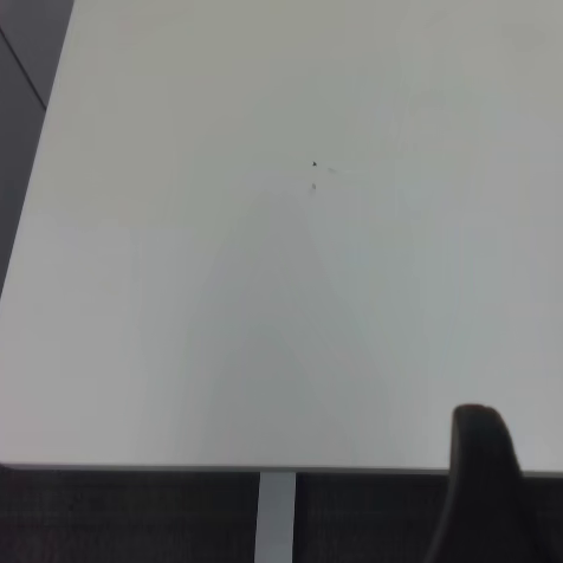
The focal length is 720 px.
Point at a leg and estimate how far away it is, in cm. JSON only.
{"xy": [277, 521], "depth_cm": 120.1}
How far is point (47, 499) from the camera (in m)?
1.24
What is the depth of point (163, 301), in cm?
52.0
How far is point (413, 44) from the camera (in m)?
0.62
